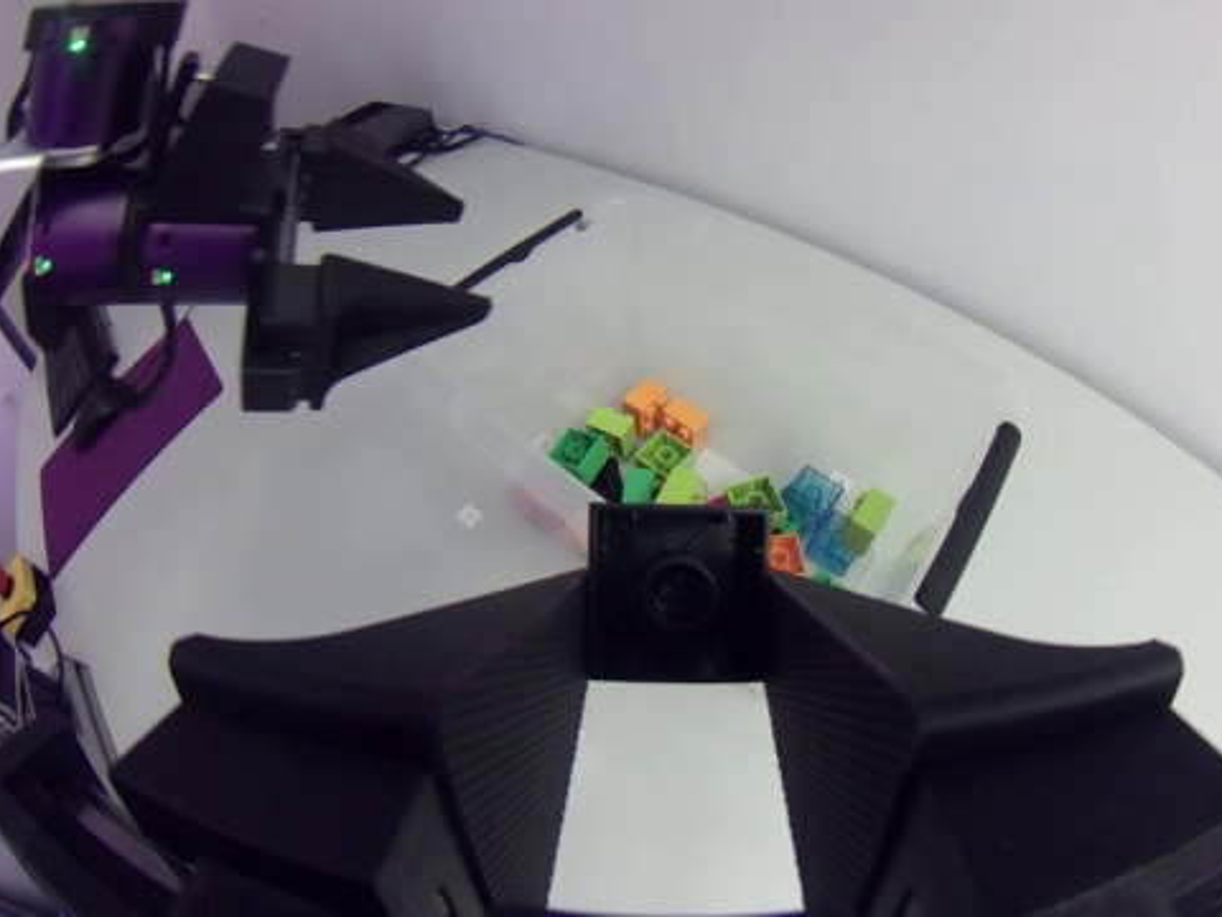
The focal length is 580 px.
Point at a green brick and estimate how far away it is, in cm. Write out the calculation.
Position in the image: (874, 505)
Edges: (847, 548), (884, 493)
Apparent size = sqrt((884 - 847)^2 + (548 - 493)^2) = 66 px
Real size: about 4.2 cm
Depth = focal length * real size / apparent size = 580 * 4.2 / 66 = 36.9 cm
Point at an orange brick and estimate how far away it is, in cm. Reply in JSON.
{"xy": [647, 396], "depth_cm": 43.7}
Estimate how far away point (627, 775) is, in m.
0.303
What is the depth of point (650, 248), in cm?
36.4
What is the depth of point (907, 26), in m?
0.395
